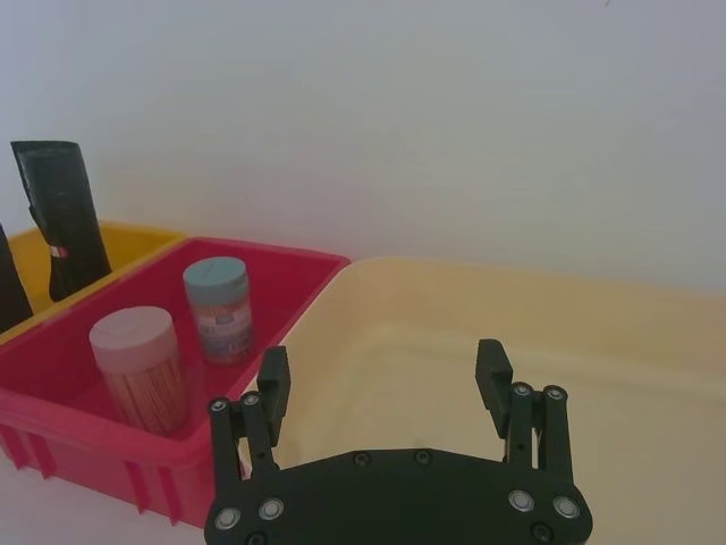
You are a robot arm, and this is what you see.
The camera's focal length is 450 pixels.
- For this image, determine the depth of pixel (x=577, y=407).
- Pixel (x=577, y=407) sits about 34.2 centimeters away.
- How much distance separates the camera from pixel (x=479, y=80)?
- The depth is 34.1 centimeters.
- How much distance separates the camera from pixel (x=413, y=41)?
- About 34.7 centimeters from the camera.
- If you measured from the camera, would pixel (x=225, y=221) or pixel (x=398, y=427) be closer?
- Pixel (x=398, y=427), by the look of it.
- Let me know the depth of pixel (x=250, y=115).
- Somewhere near 42.8 centimeters.
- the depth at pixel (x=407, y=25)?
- 34.3 centimeters, roughly.
